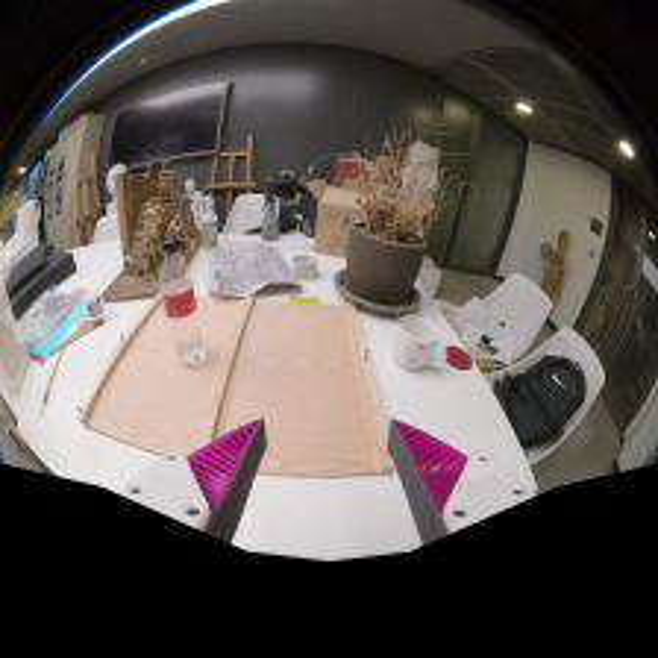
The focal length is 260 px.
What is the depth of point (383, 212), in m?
0.615
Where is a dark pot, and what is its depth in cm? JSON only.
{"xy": [377, 271], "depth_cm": 63.6}
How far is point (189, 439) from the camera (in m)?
0.328
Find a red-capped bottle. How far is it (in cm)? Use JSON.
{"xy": [177, 289], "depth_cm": 34.7}
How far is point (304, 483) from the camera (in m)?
0.314
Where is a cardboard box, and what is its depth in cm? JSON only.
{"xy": [339, 207], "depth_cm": 88.0}
